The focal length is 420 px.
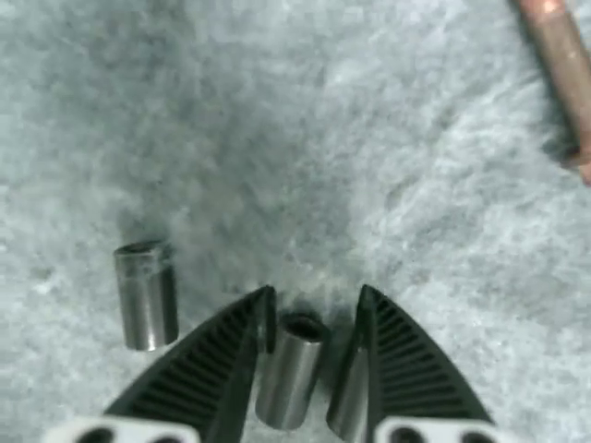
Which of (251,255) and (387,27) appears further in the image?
(251,255)

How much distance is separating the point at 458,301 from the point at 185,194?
3.83 inches

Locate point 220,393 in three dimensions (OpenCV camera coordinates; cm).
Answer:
(-1.8, 3.6, 8.7)

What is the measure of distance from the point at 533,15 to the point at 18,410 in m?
0.235

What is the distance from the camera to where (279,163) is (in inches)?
5.31

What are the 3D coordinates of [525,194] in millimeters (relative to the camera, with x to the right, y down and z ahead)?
(66, -8, 125)

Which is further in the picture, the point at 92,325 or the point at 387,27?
the point at 92,325

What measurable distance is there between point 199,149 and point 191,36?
0.115ft

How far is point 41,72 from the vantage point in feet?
0.463

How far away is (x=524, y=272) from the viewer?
0.130 metres

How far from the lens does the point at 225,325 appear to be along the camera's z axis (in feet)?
0.351

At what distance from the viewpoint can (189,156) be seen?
139mm

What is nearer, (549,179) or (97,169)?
(549,179)

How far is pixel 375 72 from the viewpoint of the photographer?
4.91 inches

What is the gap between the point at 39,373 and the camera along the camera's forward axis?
0.167m

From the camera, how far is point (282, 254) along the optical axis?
0.141 meters

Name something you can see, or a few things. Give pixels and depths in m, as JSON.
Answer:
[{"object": "sleeve", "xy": [291, 373], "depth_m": 0.132}]

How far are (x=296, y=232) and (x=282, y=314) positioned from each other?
3.0cm
